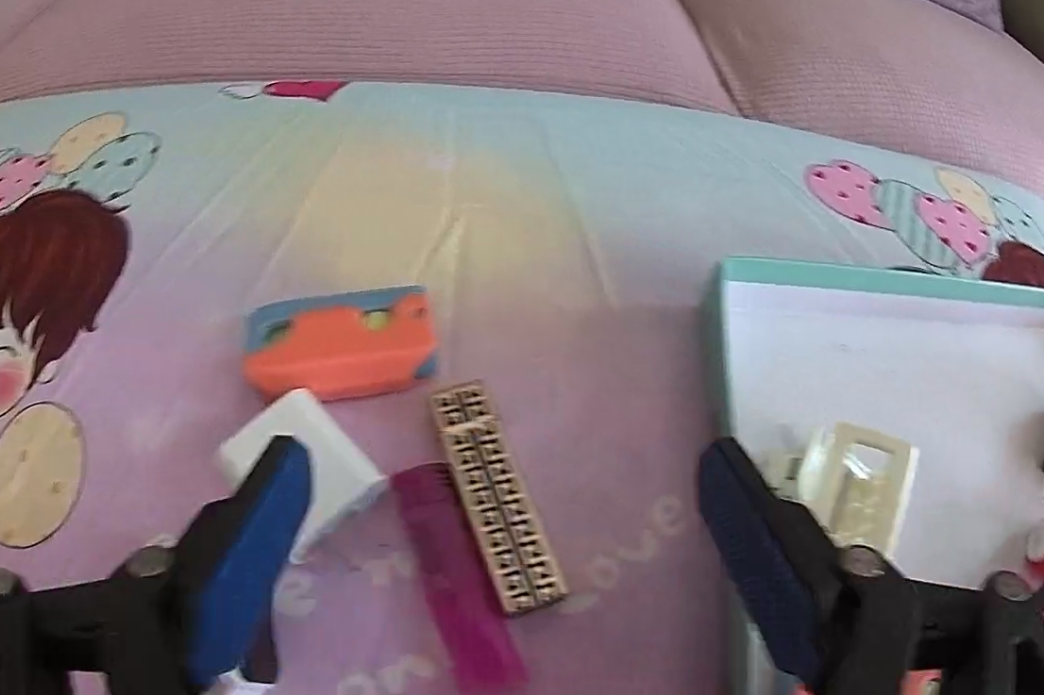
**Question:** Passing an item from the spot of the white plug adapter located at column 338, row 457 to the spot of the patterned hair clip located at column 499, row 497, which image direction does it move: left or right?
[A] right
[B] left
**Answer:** A

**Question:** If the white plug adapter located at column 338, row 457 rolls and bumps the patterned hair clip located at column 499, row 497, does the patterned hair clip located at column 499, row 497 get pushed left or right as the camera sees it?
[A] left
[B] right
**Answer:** B

